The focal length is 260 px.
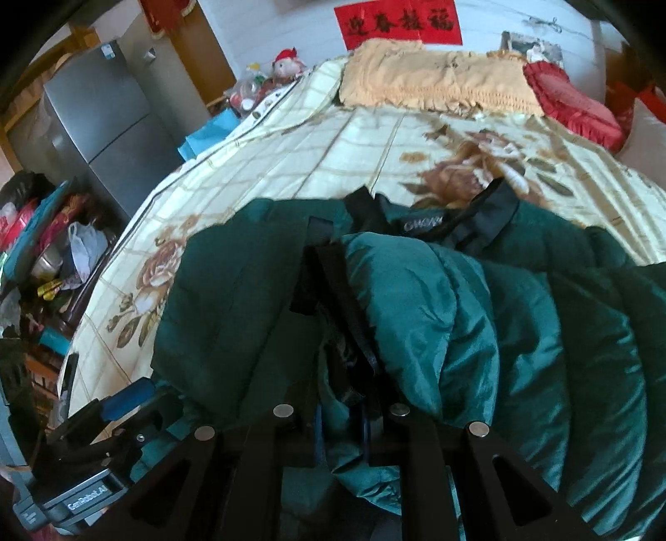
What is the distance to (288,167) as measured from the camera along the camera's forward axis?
1.318ft

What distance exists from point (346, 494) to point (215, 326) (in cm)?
14.2

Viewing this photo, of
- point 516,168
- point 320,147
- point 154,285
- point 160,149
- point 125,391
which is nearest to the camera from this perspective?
point 125,391

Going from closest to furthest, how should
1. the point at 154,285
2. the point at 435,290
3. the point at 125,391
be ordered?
the point at 435,290 < the point at 125,391 < the point at 154,285

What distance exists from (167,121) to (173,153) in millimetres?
245

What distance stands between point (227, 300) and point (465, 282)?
0.16m

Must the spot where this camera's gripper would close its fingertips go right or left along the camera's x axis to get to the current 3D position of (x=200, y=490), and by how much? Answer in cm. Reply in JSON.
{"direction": "left", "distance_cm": 3.3}

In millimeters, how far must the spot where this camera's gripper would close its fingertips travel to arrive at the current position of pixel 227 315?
93

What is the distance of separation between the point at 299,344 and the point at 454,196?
23.7 cm

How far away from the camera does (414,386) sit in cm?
7.9

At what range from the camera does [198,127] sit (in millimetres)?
1297

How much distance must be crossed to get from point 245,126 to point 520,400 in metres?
0.94

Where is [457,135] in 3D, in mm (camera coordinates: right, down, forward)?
(185, -241, 301)

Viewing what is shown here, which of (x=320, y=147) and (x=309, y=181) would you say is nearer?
(x=309, y=181)

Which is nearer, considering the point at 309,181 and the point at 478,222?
the point at 478,222

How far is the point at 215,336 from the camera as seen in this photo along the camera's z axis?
0.17 metres

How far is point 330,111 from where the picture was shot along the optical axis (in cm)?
64.0

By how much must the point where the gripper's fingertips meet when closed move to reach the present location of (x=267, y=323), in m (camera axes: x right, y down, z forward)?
(-0.044, -0.019, 0.028)

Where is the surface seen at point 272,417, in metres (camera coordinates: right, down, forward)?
(-0.020, 0.039, 0.074)

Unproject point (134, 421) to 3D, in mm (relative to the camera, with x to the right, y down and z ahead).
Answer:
(-115, 72, 100)

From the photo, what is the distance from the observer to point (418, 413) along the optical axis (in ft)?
0.24

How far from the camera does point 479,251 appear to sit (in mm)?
170

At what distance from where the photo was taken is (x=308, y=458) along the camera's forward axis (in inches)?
2.50

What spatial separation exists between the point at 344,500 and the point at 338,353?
0.09 m

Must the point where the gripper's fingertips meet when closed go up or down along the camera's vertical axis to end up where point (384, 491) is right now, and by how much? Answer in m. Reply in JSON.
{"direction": "down", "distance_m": 0.043}

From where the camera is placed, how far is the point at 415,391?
0.08 m

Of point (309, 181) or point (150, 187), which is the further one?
point (150, 187)
